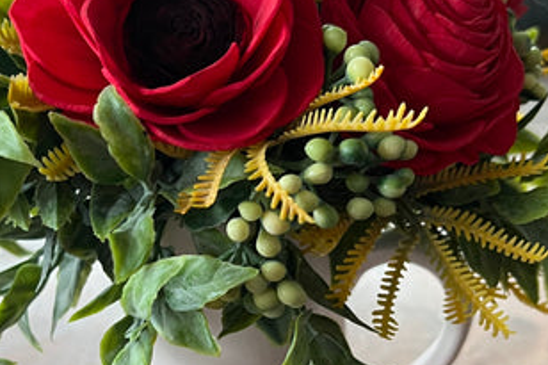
Q1. Next: the pitcher handle or the green berry cluster at 321,186, which is closer to the camera?
A1. The green berry cluster

Q2. Which one is closer to the lens, pixel 148,317 or pixel 507,362, in this image?
A2. Pixel 148,317

Q3. Find out if the flower arrangement is farther than 30 inches from the camera
Reply YES or NO.
A3. NO

Q4. Tell me if the yellow fern frond at 351,121 is nearer to the camera than 7 inches. Reply YES or NO.
A4. NO

Q5. What's the depth of pixel 253,216 in this frame?
A5. 18.8 inches

Q6. How much is the distance from the pitcher handle at 442,342 to the green berry cluster at 321,186?
A6. 4.7 inches

Q7. Where along the depth axis is pixel 205,136, counting from the camera?
A7. 18.6 inches

Q8. Find the real distance, not the image one, between the flower arrangement at 209,93 and the yellow fern frond at 351,121.
A8. 1.8 inches

